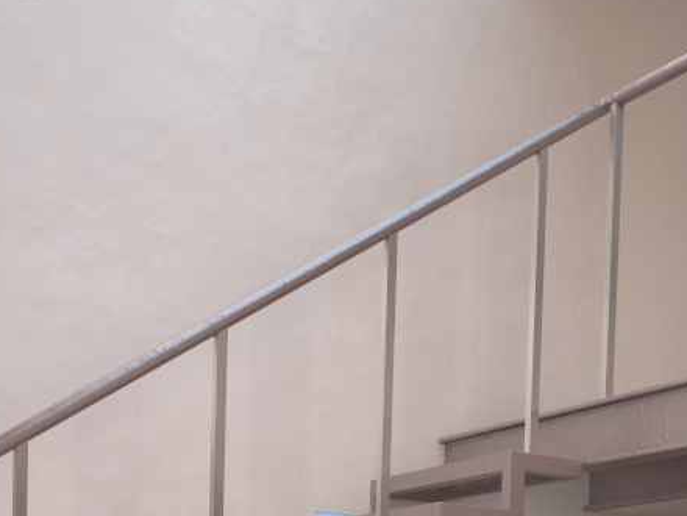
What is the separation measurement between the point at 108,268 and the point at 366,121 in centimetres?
117

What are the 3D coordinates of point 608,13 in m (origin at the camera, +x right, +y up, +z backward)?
(1.07, 0.93, -6.26)

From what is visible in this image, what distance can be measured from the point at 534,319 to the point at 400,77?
139 centimetres

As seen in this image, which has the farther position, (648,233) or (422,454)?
(648,233)

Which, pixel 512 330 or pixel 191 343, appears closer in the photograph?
pixel 191 343

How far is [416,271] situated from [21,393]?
5.18 ft

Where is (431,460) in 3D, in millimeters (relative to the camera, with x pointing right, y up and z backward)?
(324, -720, -5412)

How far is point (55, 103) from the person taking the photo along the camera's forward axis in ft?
16.6

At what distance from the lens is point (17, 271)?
191 inches

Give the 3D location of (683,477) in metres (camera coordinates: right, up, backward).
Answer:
(1.25, -0.76, -5.23)

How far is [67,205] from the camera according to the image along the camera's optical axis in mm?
4986

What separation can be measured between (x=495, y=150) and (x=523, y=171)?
142 mm

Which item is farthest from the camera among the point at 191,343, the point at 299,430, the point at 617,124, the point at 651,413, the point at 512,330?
the point at 512,330

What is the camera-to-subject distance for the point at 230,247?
5.22 meters

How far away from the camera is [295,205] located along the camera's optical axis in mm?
5382

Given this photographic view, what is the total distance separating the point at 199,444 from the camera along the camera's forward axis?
16.4ft

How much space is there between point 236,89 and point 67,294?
0.97 meters

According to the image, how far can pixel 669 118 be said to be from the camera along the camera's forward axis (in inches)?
248

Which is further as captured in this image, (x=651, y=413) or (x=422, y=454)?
(x=422, y=454)

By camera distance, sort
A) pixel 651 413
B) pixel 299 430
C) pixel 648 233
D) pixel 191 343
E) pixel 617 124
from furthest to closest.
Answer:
1. pixel 648 233
2. pixel 299 430
3. pixel 617 124
4. pixel 651 413
5. pixel 191 343

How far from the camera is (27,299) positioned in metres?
4.84

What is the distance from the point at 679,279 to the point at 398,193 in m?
1.36

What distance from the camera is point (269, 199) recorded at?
5.34 meters
